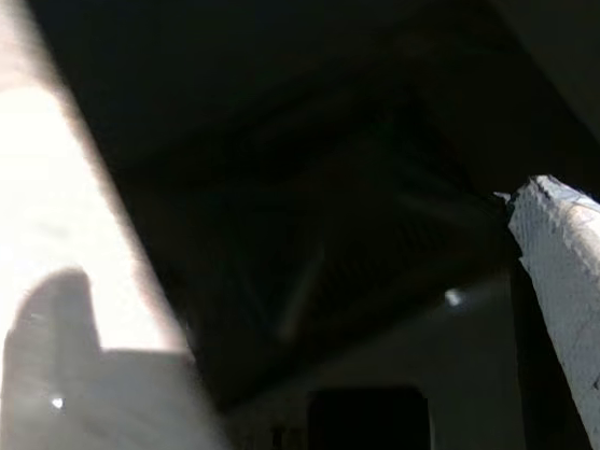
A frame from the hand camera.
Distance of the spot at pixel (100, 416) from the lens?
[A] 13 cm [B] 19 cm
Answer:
A
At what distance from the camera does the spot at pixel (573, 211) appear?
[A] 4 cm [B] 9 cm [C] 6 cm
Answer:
B
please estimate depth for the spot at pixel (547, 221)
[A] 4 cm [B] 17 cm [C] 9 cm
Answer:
C
